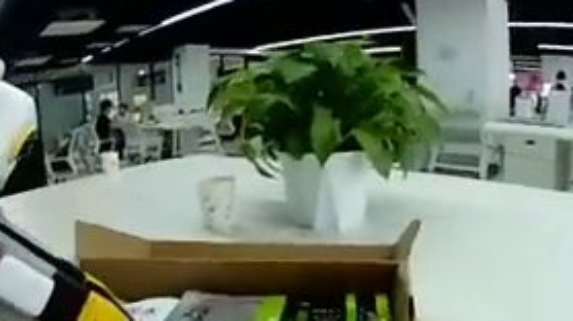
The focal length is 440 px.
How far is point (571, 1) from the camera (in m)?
4.744
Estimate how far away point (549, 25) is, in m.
5.151
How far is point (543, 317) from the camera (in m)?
0.402
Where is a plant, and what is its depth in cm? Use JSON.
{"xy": [317, 101], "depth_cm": 62.0}
